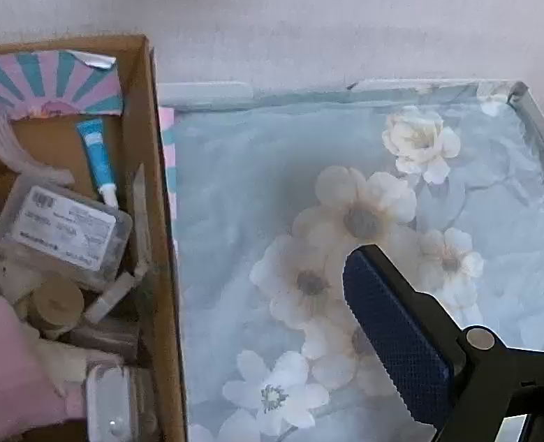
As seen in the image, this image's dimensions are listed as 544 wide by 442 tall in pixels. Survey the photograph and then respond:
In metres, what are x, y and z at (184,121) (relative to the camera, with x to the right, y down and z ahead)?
(-0.099, -0.114, 0.477)

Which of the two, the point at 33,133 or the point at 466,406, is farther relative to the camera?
the point at 33,133

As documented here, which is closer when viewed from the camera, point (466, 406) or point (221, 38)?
point (466, 406)

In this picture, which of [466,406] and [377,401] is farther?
[377,401]

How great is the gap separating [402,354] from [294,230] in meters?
0.37

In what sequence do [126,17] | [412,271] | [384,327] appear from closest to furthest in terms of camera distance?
[384,327], [126,17], [412,271]

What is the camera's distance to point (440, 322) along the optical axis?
0.09 meters

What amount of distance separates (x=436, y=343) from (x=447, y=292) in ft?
1.45

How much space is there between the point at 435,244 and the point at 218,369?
28.4cm

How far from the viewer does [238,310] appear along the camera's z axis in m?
0.42

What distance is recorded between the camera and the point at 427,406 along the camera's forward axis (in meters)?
0.08

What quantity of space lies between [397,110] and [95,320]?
0.46 meters

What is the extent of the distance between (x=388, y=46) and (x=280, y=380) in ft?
1.29

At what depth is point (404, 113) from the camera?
1.861 feet

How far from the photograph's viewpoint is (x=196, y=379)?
39.0 centimetres

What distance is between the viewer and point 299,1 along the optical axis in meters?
0.40

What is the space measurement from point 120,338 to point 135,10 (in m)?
0.30

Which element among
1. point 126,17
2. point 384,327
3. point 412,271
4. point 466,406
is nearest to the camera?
point 466,406

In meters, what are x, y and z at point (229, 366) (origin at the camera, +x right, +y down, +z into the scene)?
(-0.035, 0.143, 0.404)

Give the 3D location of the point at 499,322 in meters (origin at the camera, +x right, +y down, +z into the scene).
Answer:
(0.292, 0.136, 0.478)

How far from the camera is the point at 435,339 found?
3.33 inches

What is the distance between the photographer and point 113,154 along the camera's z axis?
387mm

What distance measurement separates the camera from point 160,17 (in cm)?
37.0
